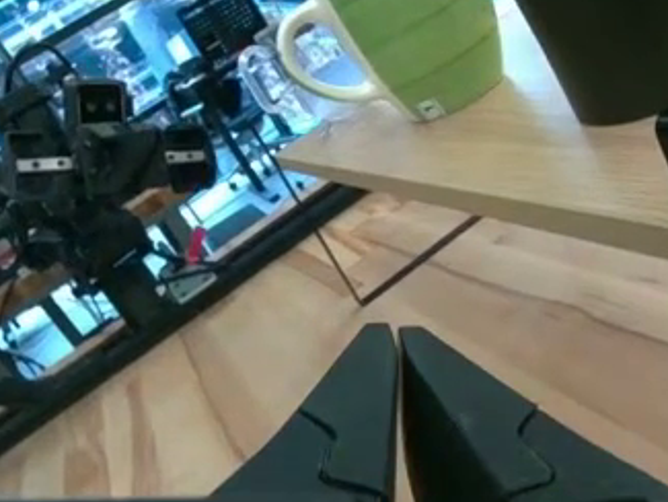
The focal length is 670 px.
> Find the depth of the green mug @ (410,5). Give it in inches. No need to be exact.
Its depth is about 13 inches.
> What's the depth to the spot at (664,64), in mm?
It's about 214 millimeters away.
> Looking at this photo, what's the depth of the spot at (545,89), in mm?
Depth: 307 millimeters.
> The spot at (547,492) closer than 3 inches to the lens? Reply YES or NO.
YES
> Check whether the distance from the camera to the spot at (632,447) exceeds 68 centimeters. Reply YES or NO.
NO
